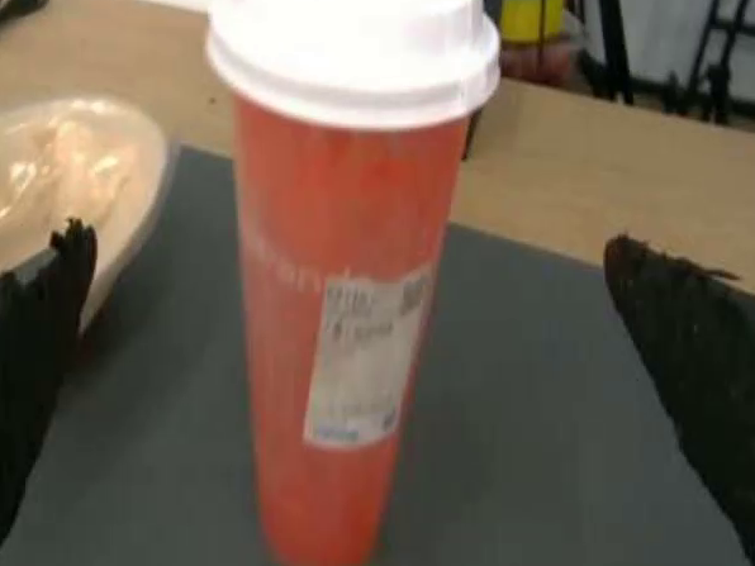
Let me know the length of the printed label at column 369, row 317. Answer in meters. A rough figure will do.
0.06 meters
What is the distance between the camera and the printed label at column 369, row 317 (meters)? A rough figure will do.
0.19 meters
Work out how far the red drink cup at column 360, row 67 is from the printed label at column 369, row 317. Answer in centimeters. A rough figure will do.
6 centimeters
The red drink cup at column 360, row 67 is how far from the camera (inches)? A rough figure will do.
6 inches
